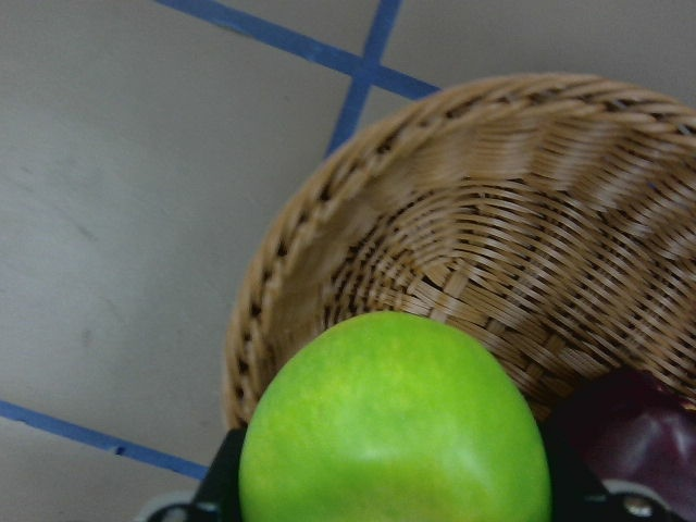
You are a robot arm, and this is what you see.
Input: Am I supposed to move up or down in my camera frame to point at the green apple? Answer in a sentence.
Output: For the fingers to point right at the green apple, the wrist-cam view says move up.
